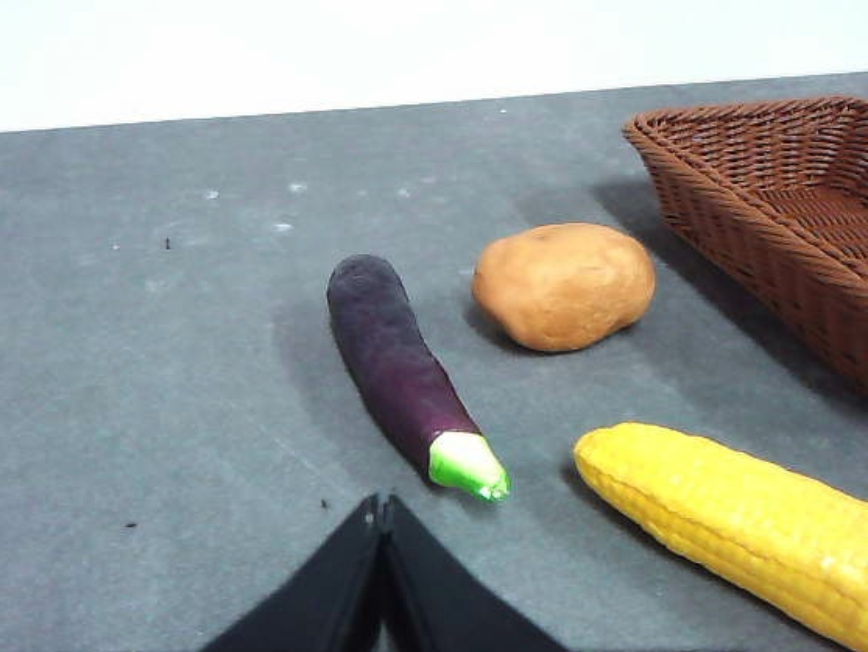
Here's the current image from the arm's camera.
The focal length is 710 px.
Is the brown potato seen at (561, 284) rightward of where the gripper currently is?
yep

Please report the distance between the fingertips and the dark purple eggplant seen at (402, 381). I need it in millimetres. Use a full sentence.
The gap from the gripper tips to the dark purple eggplant seen at (402, 381) is around 158 millimetres.

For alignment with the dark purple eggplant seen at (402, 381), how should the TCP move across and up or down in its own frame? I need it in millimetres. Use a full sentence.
Aligning the claw with the dark purple eggplant seen at (402, 381) in the tool frame takes 9 millimetres to the right and 31 millimetres down.

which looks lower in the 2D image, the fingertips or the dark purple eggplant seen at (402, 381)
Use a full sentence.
The fingertips are lower in the 2D image.

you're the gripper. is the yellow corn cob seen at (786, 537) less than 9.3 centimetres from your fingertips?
nope

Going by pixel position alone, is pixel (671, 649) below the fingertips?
Yep.

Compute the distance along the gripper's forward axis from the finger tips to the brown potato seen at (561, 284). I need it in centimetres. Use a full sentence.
Along where the gripper points, the separation between its tips and the brown potato seen at (561, 284) is 21.1 centimetres.

